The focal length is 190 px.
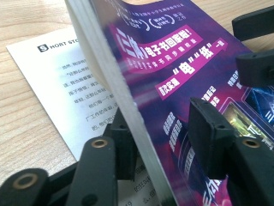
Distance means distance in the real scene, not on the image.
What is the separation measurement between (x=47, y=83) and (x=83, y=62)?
0.096 ft

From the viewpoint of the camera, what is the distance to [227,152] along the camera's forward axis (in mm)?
69

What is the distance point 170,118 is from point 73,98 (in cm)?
6.2

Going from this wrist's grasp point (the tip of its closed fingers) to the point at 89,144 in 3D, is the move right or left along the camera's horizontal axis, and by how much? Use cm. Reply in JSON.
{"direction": "left", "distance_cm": 3.2}

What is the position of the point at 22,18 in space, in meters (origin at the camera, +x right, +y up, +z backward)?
(-0.089, 0.066, -0.146)

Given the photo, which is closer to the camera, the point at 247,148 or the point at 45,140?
the point at 247,148

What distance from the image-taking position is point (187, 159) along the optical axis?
3.38 inches

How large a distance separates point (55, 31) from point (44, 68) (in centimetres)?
3.8

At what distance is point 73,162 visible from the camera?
98 mm

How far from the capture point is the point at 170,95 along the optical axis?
0.12 m

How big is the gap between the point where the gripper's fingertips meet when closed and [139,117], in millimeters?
44

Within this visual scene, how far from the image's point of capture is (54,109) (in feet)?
0.36

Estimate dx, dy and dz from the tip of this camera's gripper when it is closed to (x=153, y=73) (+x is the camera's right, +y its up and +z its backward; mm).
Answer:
(-3, 27, -17)

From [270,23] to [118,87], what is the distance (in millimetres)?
180

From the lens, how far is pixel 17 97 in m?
0.11

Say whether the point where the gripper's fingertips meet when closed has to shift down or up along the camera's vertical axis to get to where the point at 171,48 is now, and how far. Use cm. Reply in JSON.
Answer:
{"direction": "up", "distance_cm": 5.1}

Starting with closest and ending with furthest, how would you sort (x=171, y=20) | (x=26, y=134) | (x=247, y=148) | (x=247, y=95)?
(x=247, y=148) → (x=26, y=134) → (x=247, y=95) → (x=171, y=20)

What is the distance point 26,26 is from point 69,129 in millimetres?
92

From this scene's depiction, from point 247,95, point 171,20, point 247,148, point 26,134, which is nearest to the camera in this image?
point 247,148

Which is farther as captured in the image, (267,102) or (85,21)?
(267,102)

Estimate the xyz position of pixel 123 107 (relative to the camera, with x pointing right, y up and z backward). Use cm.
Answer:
(-0.5, -0.2, -7.1)

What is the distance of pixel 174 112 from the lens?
3.96 inches

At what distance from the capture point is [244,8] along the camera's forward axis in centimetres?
24.2

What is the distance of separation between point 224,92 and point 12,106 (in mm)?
140

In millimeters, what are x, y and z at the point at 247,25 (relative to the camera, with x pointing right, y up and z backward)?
(108, 75, -175)

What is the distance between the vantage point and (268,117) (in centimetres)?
13.4

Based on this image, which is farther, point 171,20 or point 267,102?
point 171,20
